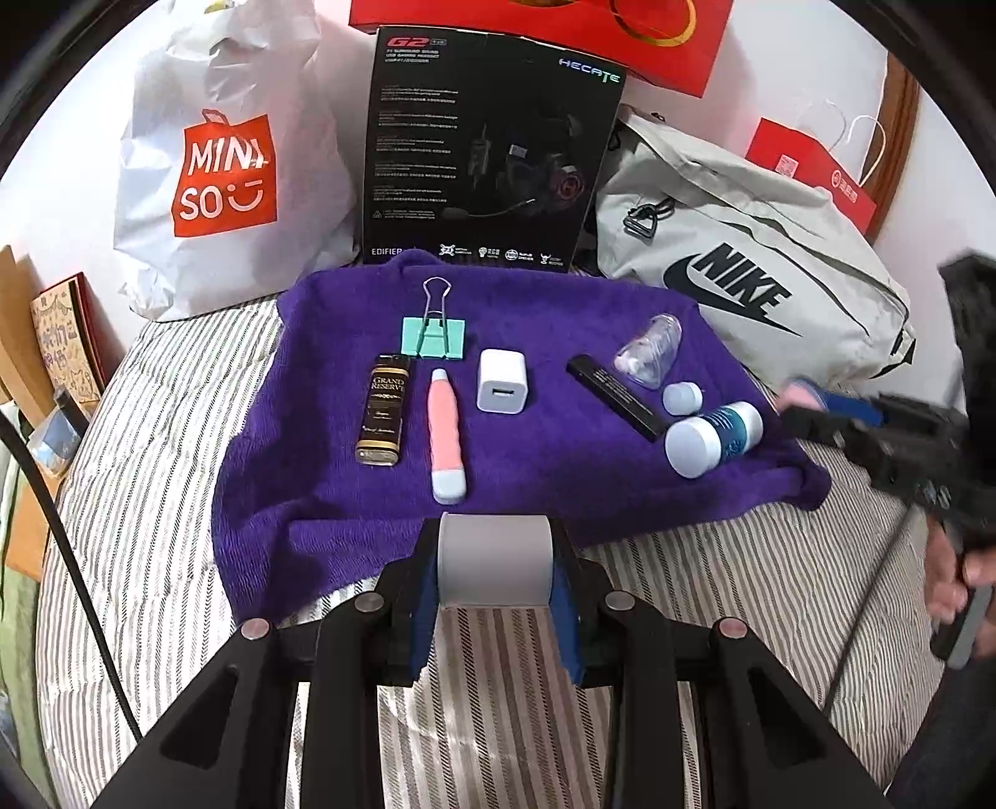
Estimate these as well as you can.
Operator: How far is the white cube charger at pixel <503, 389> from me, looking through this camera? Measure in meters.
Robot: 0.215 m
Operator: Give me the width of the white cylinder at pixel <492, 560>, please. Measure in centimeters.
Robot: 3.1 cm
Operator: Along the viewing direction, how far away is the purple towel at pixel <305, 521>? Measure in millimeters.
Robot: 136 mm
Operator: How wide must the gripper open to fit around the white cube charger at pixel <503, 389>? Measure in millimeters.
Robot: 27 mm
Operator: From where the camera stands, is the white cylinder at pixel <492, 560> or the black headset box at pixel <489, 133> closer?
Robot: The white cylinder
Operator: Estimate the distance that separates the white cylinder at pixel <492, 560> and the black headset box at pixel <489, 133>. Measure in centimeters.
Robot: 31.5 cm
